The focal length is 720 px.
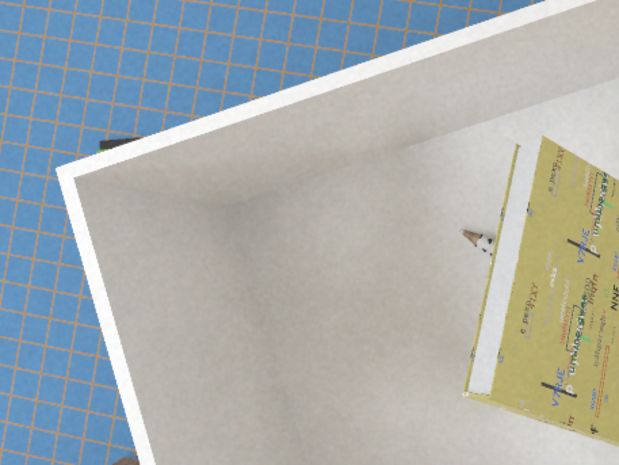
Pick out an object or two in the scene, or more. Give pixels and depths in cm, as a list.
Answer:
- book [604,309]: 37.6 cm

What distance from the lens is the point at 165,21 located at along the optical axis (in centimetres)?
56.1

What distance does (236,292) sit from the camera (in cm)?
49.6

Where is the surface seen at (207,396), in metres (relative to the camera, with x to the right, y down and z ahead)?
(-0.055, 0.089, 0.398)

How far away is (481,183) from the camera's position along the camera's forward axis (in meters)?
0.505

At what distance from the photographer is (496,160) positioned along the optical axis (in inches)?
19.80

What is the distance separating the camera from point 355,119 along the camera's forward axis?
380 millimetres

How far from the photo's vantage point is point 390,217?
20.41 inches

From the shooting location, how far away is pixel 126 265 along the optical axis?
13.99 inches

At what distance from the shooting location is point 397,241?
517mm

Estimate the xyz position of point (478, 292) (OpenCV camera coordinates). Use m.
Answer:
(0.121, 0.043, 0.504)
